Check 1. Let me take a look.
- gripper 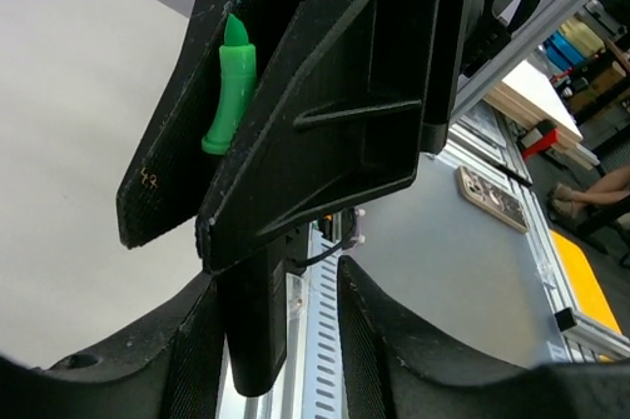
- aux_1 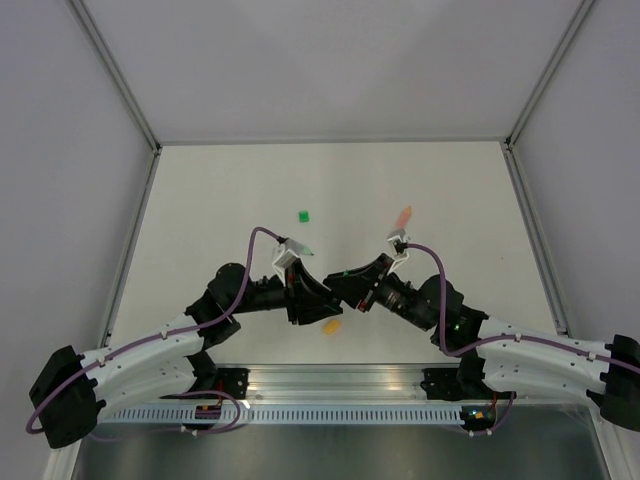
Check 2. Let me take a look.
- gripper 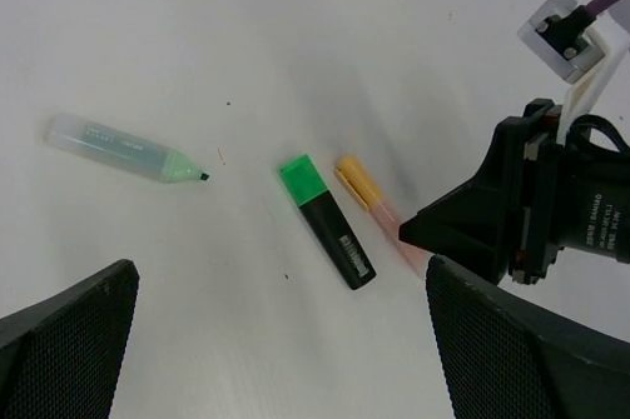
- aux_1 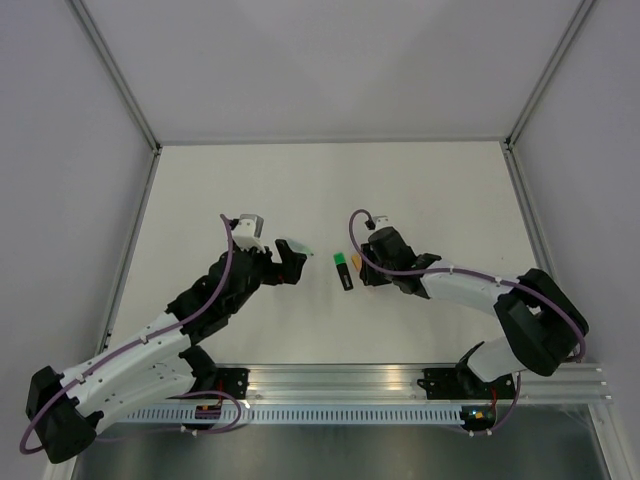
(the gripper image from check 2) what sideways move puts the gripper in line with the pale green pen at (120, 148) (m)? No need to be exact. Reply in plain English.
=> 0.10 meters left, more or less.
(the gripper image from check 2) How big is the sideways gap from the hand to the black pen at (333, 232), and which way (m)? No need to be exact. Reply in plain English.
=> 0.04 meters right, roughly.
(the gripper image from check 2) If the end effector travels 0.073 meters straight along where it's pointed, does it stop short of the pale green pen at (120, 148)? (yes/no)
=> Yes.
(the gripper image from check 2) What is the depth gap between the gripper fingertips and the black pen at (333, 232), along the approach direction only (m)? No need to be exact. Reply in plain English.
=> 0.13 meters more.
